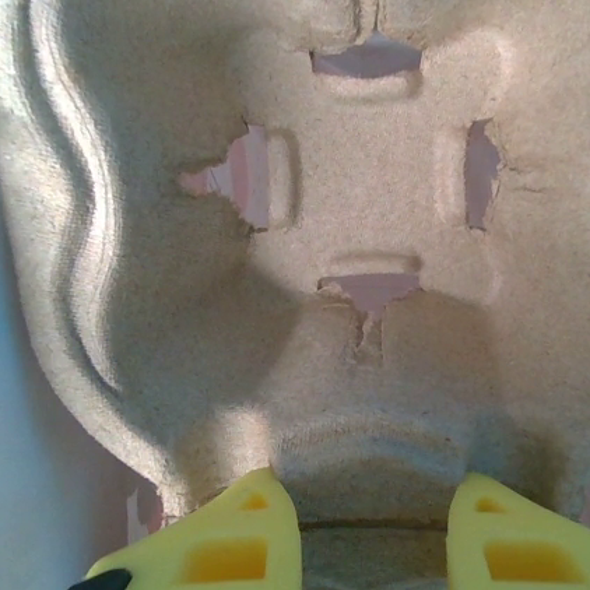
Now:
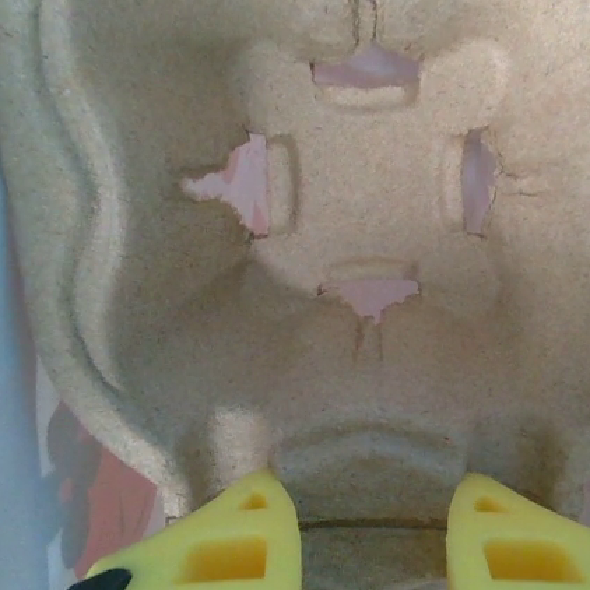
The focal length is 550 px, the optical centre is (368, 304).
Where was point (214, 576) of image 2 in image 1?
on the gripper
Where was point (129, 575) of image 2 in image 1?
on the gripper
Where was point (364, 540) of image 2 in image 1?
moved
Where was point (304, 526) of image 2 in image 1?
on the gripper
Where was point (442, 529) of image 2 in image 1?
on the gripper
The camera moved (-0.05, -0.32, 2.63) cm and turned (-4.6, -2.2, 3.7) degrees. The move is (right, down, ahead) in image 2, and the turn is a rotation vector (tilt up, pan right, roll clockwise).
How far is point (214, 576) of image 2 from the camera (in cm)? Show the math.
In image 1: it moves with the camera, so can't triangulate
Depth ≈ 6.9 cm
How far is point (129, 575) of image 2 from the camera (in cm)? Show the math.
In image 1: it moves with the camera, so can't triangulate
Depth ≈ 6.2 cm
